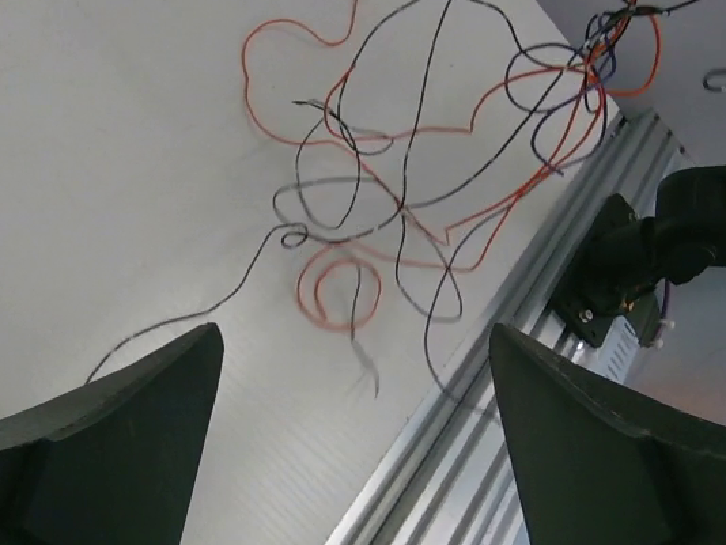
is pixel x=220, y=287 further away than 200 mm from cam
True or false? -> True
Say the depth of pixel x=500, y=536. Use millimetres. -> 413 mm
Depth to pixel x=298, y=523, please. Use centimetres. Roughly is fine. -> 34 cm
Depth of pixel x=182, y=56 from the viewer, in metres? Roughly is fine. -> 0.40 m
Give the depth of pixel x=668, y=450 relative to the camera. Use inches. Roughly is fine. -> 3 in
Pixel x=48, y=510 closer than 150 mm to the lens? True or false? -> True
